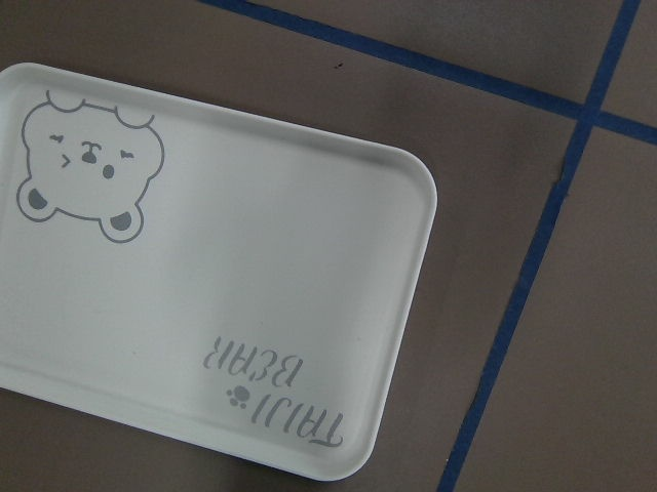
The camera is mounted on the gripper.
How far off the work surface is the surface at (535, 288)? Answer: 0 mm
